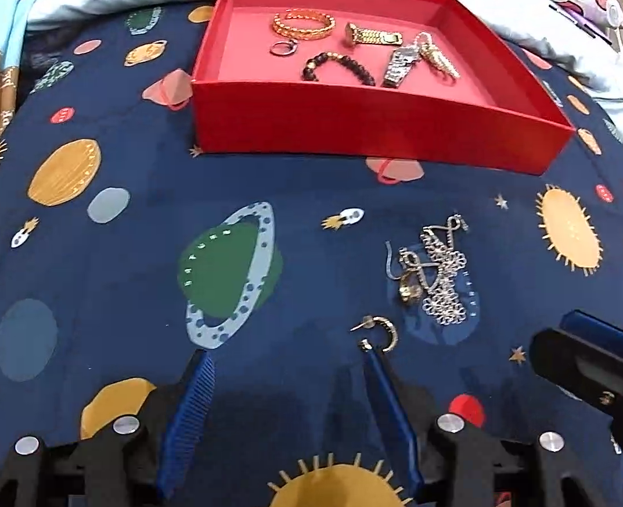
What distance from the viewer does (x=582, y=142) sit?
0.274m

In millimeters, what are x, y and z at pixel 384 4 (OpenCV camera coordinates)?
(83, -268, 315)

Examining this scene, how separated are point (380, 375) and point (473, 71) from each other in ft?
1.038

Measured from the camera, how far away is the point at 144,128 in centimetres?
20.1

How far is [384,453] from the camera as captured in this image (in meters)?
0.129

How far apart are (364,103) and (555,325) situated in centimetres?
16.3

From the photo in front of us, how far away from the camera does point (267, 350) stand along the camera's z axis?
14.5 cm

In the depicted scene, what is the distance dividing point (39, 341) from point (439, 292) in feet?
0.642

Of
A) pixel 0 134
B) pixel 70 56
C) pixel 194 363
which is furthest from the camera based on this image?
pixel 70 56

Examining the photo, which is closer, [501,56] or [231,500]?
[231,500]

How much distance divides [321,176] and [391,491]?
159mm

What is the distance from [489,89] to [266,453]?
32.5 cm

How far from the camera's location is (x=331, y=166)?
0.648 ft

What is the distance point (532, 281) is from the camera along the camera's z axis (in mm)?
181

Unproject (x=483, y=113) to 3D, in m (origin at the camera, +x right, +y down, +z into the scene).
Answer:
(0.098, -0.079, 0.174)

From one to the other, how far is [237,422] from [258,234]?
0.087m

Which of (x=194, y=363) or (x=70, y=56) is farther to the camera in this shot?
(x=70, y=56)

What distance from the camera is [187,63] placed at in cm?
24.4

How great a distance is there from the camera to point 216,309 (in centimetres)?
15.1

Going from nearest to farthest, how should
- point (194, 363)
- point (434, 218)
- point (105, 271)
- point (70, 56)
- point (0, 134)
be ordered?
point (194, 363)
point (105, 271)
point (434, 218)
point (0, 134)
point (70, 56)

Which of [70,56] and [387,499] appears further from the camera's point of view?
[70,56]

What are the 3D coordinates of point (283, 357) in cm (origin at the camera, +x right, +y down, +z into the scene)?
(-1.1, 4.3, 14.5)

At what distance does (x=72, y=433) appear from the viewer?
0.368ft
